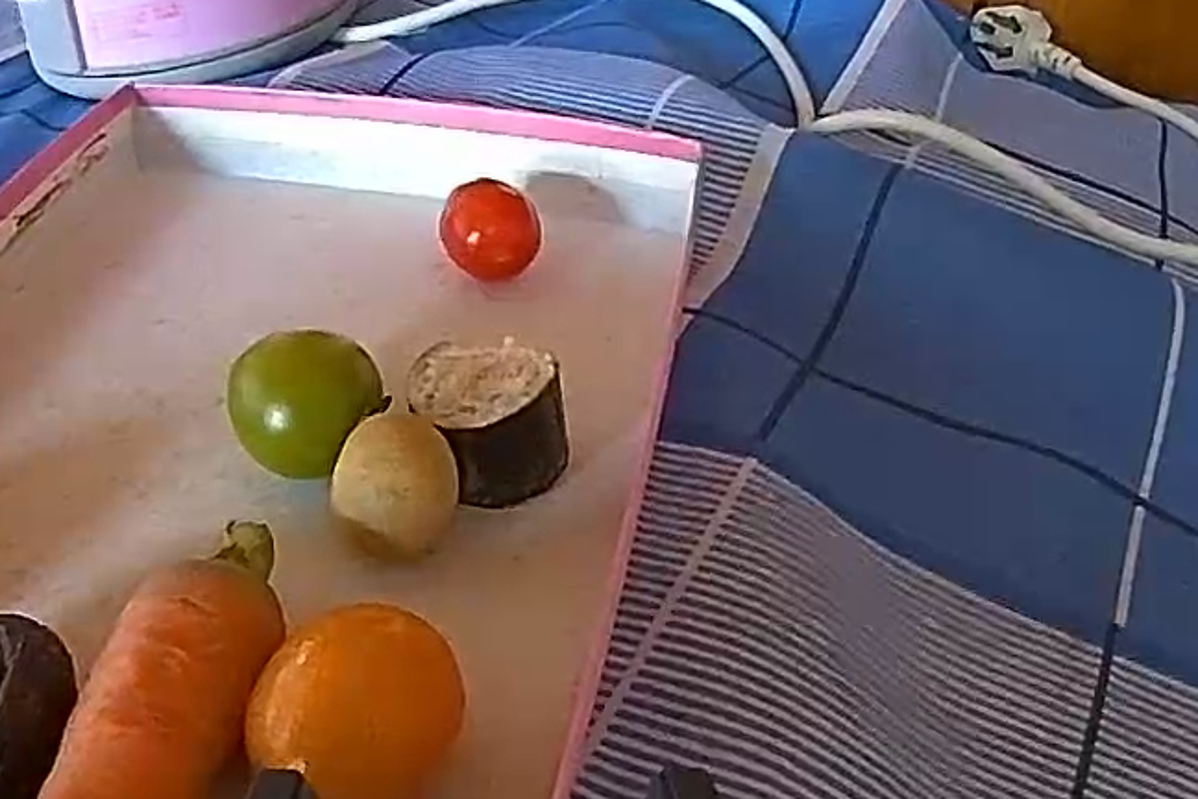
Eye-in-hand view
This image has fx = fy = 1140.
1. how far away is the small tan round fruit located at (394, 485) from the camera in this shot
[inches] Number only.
8.7
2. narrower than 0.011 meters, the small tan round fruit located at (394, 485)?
No
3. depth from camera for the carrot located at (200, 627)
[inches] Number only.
7.4
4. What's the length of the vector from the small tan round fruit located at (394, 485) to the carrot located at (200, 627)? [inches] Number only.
2.0
